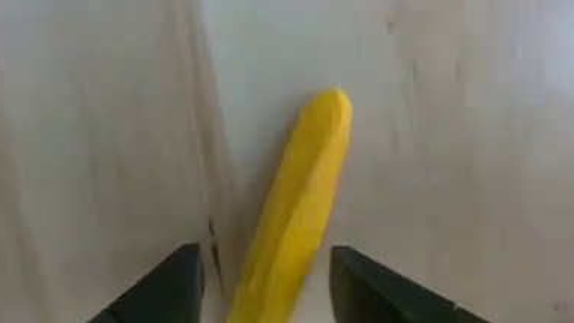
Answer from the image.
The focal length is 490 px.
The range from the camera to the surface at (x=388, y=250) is 117 mm.
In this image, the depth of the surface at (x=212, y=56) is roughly 102 mm.
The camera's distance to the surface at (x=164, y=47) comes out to 99 mm.
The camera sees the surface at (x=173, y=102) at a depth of 101 mm.
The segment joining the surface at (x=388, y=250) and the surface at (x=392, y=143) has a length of 25 mm.
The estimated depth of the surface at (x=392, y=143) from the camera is 115 mm.
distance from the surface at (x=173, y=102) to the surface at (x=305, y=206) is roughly 35 mm
